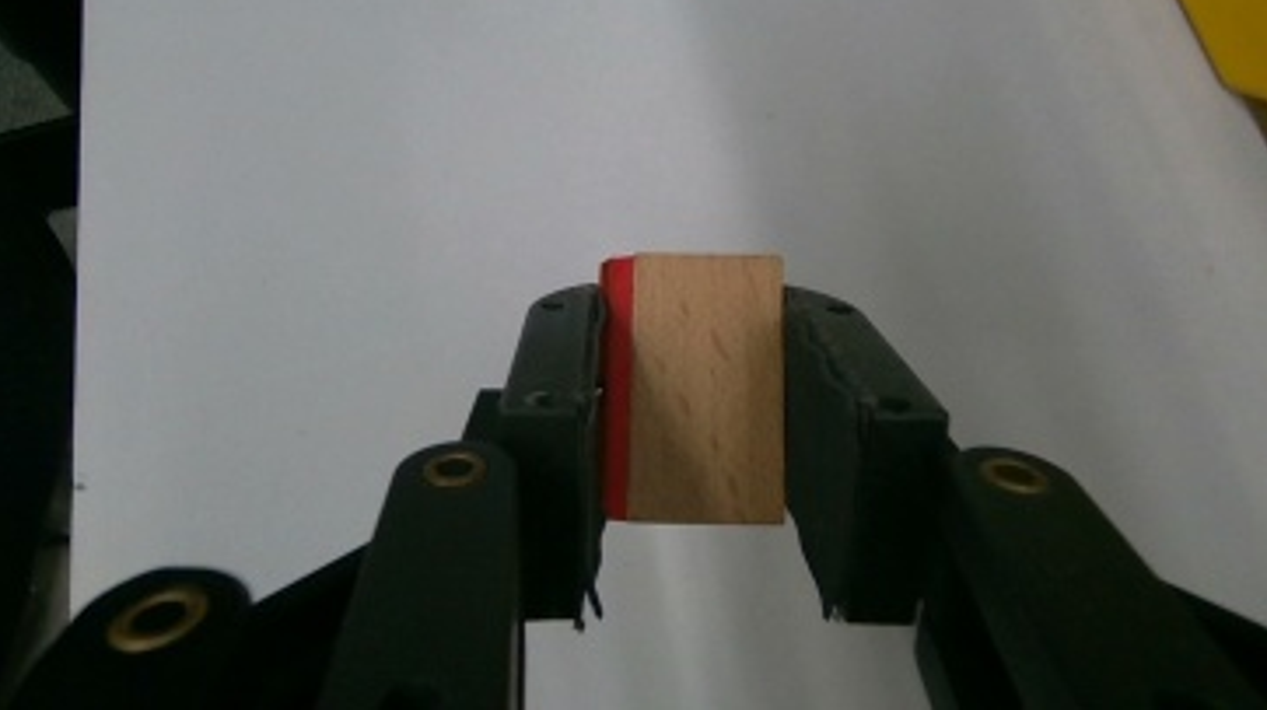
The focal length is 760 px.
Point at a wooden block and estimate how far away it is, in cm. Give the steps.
Location: (691, 375)
Endpoints: (693, 257), (693, 522)
Span in pixels = 522 - 257 = 265 px
Actual span ≈ 2.8 cm
Distance from the camera = focal length * actual span / span in pixels = 760 * 2.8 / 265 = 8.0 cm
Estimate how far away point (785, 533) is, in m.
0.16
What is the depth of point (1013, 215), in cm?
17.7
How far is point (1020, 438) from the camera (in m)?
0.16
